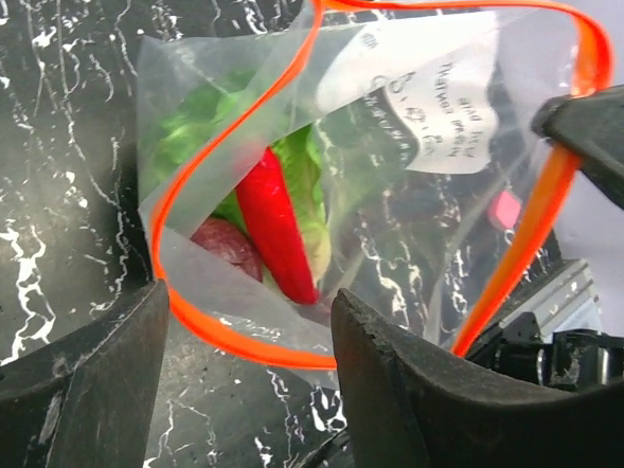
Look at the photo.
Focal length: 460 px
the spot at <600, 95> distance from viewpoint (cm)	16
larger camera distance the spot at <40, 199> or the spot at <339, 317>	spot at <40, 199>
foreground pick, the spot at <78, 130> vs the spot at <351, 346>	spot at <351, 346>
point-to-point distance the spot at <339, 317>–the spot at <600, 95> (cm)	12
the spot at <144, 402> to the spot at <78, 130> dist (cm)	29
